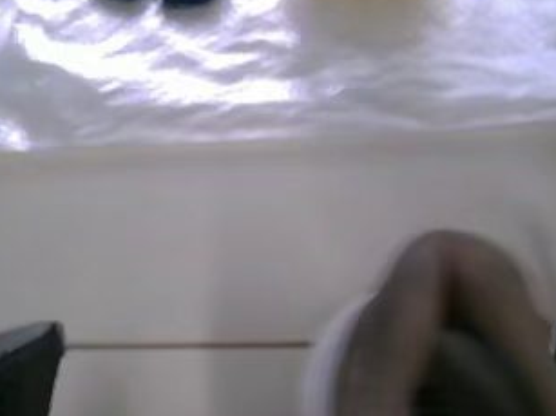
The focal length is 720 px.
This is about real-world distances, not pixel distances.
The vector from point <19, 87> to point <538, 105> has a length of 0.293 meters.
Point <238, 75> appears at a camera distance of 0.421 meters.
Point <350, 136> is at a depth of 0.385 meters.
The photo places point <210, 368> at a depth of 0.299 meters.
